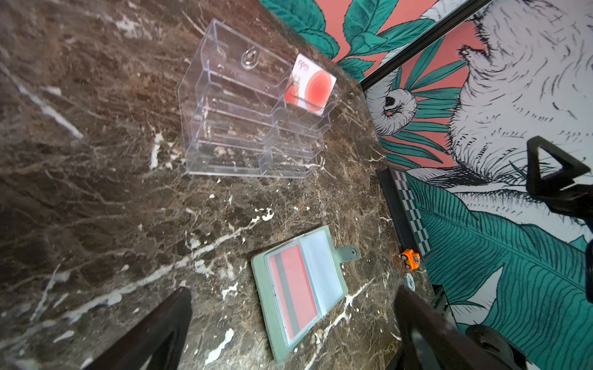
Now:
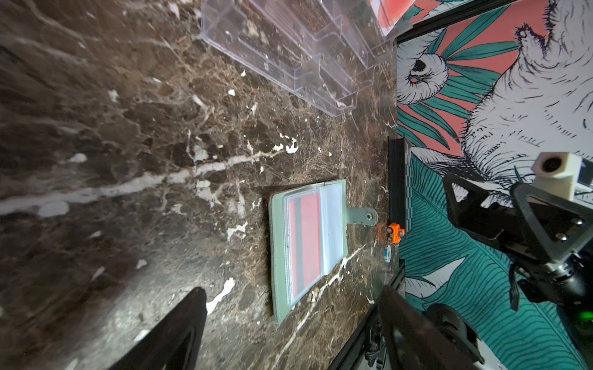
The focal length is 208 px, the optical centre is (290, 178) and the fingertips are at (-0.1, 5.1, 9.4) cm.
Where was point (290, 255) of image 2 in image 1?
[279, 302]
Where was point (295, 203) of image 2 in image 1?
[275, 258]
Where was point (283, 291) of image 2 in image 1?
[279, 335]
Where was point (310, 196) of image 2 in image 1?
[290, 249]
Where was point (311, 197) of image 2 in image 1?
[291, 250]
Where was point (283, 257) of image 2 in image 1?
[273, 305]
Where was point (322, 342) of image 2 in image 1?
out of view
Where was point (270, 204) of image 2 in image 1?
[252, 265]
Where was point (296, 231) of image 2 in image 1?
[280, 280]
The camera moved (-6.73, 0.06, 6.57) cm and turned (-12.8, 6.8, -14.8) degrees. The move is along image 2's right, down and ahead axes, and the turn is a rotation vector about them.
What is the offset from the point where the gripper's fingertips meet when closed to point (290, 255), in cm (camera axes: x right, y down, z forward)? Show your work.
Same point in image 1: (279, 302)
Lens distortion: small
Without the rotation = (279, 302) rotated by (12.8, -6.8, 14.8) degrees = (233, 239)
Shift in x = 233 - 290 = -57 px
Pixels from centre = 233 - 290 = -57 px
Depth = (focal length * move right - pixels from centre * move ahead) / shift = (208 * (-6.73) - (-57) * 6.57) / (-57) = (-1399.84 - (-374.49)) / (-57) = -1025.35 / (-57) = 18.0 cm
Right of the camera ≈ 0.0 cm
Down from the camera ≈ 6.2 cm
Offset = (right, down, depth) - fingertips = (0.0, 6.2, 18.0) - (-0.1, 5.1, 9.4) = (0.1, 1.1, 8.6) cm
If I closed now, would that point be between the fingertips? no
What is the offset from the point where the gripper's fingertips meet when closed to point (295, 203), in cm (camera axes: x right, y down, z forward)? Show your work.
Same point in image 1: (275, 258)
Lens distortion: small
Without the rotation = (275, 258) rotated by (12.8, -6.8, 14.8) degrees = (238, 200)
Shift in x = 238 - 295 = -57 px
Pixels from centre = 238 - 290 = -52 px
Depth = (focal length * move right - pixels from centre * move ahead) / shift = (208 * (-6.73) - (-52) * 6.57) / (-57) = (-1399.84 - (-341.64)) / (-57) = -1058.2 / (-57) = 18.6 cm
Right of the camera ≈ 0.4 cm
Down from the camera ≈ 2.0 cm
Offset = (right, down, depth) - fingertips = (0.4, 2.0, 18.6) - (-0.1, 5.1, 9.4) = (0.5, -3.1, 9.2) cm
If I closed now, would that point be between the fingertips? no
